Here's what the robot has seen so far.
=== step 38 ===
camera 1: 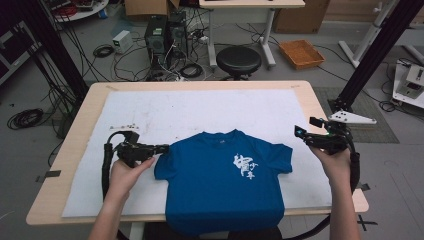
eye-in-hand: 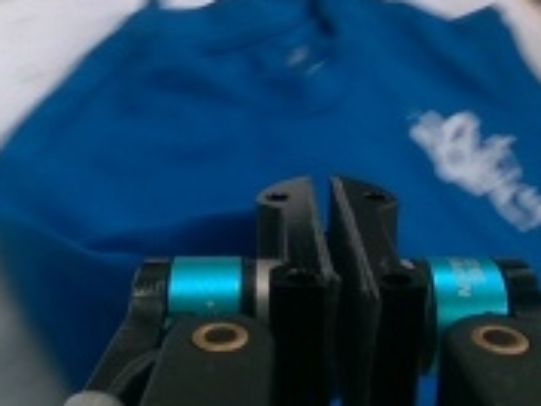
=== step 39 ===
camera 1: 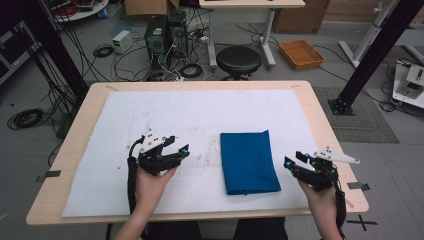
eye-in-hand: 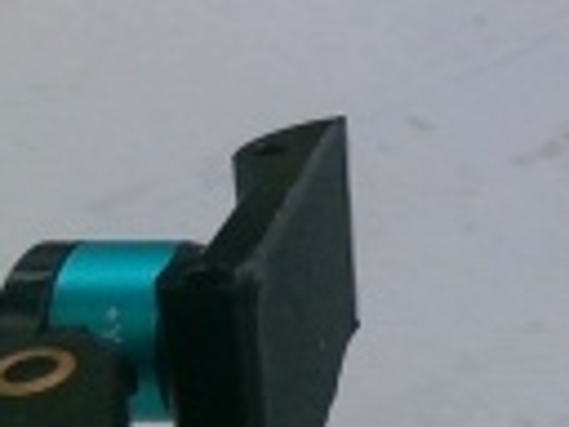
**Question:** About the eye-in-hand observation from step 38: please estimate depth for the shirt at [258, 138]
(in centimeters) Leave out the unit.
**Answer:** 24.8

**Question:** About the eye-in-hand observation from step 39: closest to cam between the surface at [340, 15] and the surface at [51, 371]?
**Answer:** surface at [51, 371]

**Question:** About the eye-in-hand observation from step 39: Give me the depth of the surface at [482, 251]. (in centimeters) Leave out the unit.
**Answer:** 23.7

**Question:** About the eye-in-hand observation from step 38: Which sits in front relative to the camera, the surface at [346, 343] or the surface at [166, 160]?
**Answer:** surface at [346, 343]

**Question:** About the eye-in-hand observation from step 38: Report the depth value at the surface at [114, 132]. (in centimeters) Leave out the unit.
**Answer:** 20.9

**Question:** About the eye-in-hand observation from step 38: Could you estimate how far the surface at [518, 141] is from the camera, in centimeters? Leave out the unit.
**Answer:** 37.8

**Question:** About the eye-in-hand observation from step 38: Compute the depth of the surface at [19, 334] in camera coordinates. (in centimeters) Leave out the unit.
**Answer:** 15.7

